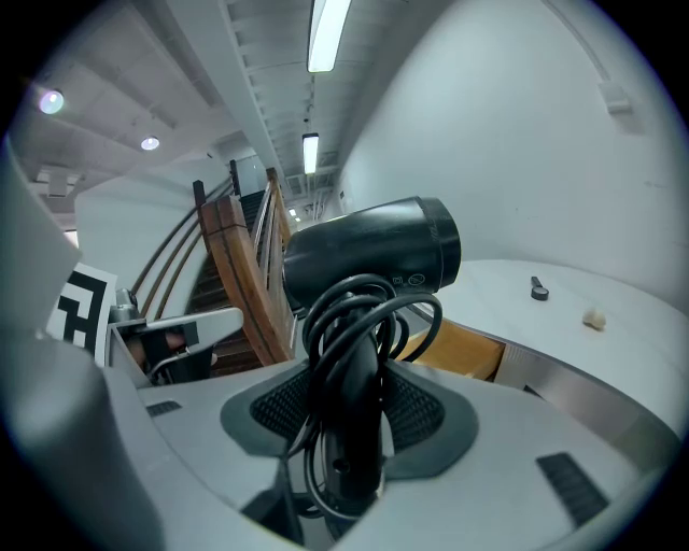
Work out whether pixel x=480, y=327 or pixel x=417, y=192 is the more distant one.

pixel x=417, y=192

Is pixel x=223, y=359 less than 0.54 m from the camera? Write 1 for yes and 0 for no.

0

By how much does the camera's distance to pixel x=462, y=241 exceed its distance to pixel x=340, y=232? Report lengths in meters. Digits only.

0.761

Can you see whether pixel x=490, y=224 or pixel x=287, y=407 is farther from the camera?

pixel x=490, y=224

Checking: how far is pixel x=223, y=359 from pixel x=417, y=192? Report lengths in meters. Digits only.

2.210

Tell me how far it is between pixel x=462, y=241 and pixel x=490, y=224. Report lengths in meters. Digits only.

0.229

